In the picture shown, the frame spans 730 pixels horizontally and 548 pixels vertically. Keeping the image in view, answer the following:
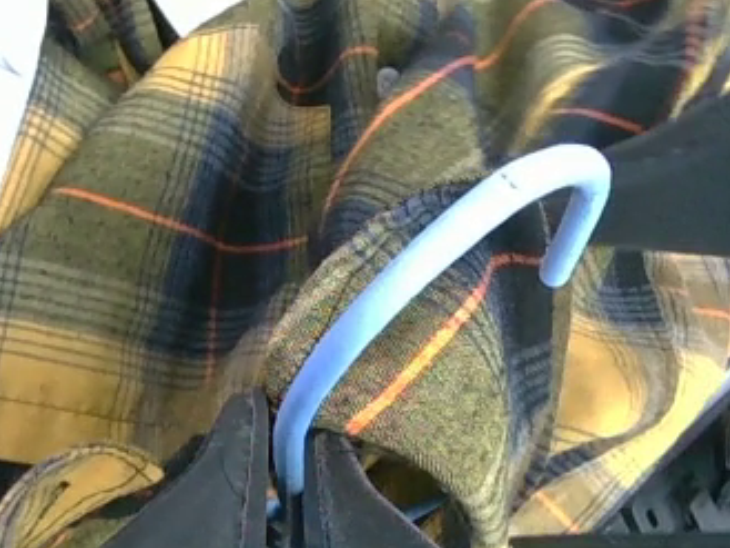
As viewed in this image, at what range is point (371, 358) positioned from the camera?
135 millimetres

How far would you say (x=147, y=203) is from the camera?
10.42 inches

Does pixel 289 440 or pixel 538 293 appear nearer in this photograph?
pixel 289 440

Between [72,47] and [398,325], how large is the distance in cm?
22.1

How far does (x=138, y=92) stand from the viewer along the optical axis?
0.927 ft

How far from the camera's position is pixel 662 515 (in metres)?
0.460

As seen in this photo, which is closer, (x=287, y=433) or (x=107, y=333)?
(x=287, y=433)

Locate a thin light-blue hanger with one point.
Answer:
[455, 238]

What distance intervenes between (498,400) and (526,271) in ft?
0.086

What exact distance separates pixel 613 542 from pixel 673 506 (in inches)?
12.98

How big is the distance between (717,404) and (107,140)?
0.384 metres

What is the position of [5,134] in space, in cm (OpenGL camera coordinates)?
(-11.0, 4.3, -25.9)

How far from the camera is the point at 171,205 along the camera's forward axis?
0.881 ft

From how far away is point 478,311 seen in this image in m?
0.150

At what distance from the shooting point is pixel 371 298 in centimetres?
12.4

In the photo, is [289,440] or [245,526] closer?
[245,526]

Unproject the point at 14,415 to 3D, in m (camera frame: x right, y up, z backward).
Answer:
(-0.099, -0.040, -0.236)

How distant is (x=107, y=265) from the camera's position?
255 mm
